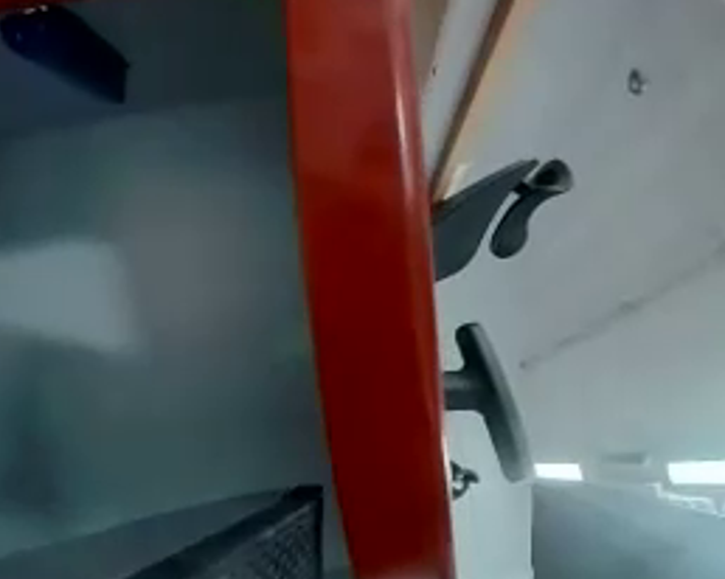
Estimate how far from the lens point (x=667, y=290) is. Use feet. 10.5 feet
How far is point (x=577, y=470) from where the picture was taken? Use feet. 13.3 feet
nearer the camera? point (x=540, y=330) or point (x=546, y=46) point (x=546, y=46)
